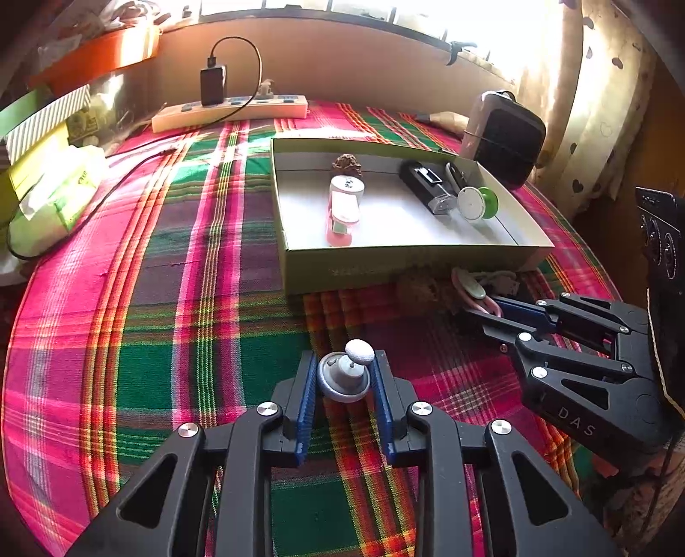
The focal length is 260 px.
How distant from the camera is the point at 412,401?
0.084 m

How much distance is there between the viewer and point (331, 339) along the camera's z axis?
0.138 meters

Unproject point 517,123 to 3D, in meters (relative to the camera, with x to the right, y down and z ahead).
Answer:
(0.231, -0.221, 0.236)

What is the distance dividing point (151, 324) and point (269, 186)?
150 mm

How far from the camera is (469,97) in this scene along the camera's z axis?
0.494 m

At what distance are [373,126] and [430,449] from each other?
44.7 centimetres

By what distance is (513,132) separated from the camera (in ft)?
0.811

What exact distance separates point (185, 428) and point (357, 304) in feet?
0.369

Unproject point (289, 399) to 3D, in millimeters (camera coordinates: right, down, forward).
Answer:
(-18, 37, 84)

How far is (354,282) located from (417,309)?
0.125 ft

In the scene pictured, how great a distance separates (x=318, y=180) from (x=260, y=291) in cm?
12.9

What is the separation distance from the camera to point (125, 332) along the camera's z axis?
0.375ft

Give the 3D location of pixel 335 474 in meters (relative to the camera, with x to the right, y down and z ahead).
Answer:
(-0.003, 0.082, 0.097)

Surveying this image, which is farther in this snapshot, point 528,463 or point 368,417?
point 368,417

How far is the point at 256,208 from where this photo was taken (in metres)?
0.191

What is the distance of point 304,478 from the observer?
94mm

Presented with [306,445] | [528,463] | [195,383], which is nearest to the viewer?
[528,463]

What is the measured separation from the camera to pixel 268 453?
0.214 feet

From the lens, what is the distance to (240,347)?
12.6cm

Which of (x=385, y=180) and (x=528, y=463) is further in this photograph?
(x=385, y=180)

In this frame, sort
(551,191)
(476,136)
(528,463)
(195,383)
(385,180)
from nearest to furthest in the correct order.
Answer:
(528,463) < (195,383) < (385,180) < (476,136) < (551,191)

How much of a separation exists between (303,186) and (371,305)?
0.414ft

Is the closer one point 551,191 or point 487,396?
point 487,396
